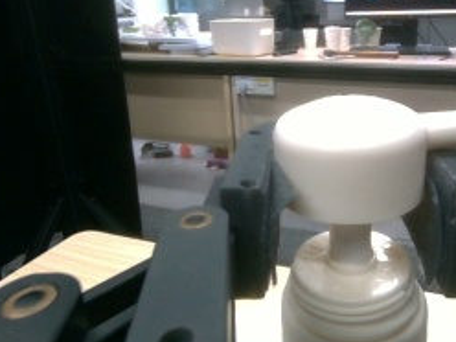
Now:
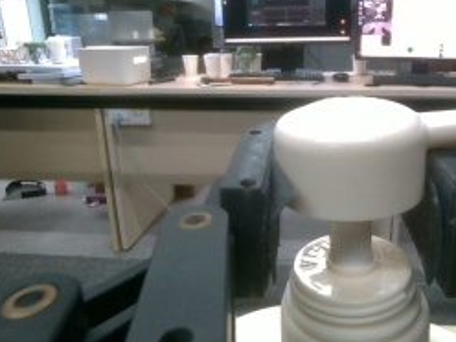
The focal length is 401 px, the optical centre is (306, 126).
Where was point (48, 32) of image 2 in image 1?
[172, 10]
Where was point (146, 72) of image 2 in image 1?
[270, 44]
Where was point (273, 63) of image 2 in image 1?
[391, 38]
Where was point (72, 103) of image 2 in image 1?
[215, 70]
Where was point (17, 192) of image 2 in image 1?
[150, 152]
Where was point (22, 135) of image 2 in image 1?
[161, 101]
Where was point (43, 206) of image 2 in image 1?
[171, 167]
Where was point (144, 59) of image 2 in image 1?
[269, 32]
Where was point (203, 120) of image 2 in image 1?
[324, 93]
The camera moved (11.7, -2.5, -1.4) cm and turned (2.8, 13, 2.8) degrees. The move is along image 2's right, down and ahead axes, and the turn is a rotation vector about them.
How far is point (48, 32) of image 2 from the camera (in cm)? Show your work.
In image 1: (172, 10)
Lens distortion: small
Without the rotation = (172, 10) rotated by (-2.8, -13, -2.8) degrees = (57, 29)
Disparity in x = 57 - 48 = 9 px, too small to triangulate
Estimated depth ~ 452.2 cm
